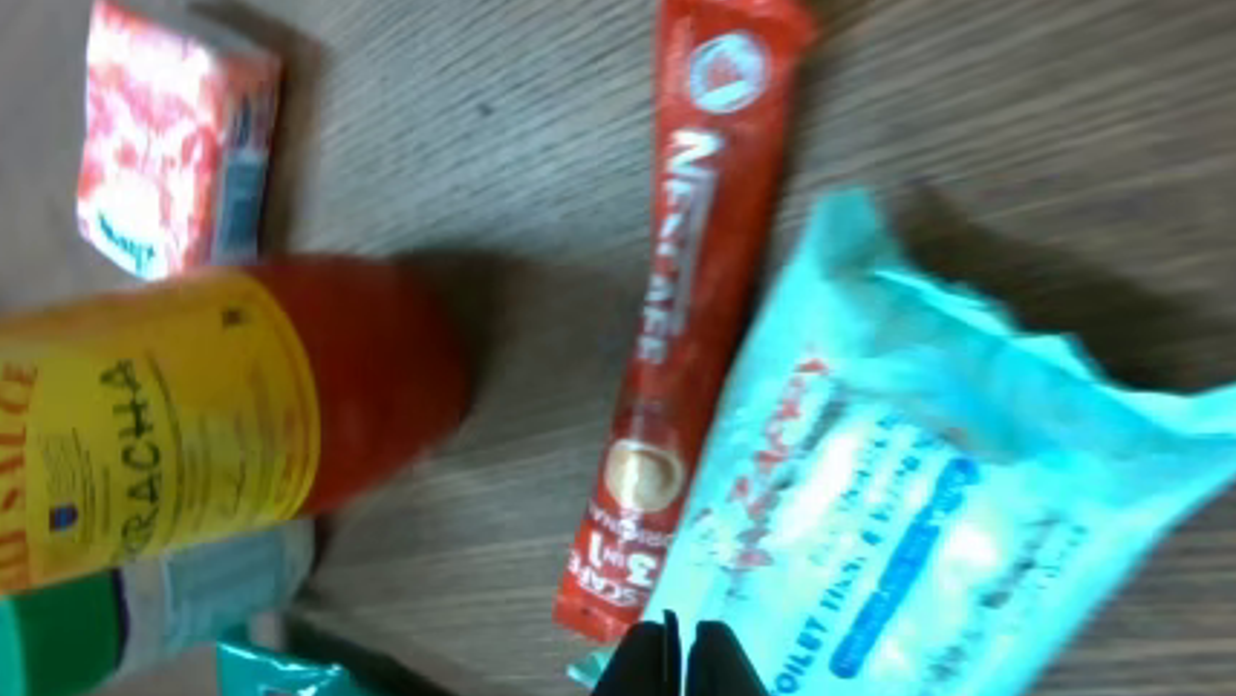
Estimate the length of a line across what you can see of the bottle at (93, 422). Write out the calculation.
Actual size: about 4.8 cm
Endpoints: (64, 310), (130, 558)
Size in pixels = sqrt((130 - 64)^2 + (558 - 310)^2) = 257 px
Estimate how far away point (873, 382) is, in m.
0.144
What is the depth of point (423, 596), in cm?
26.2
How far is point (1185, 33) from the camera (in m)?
0.145
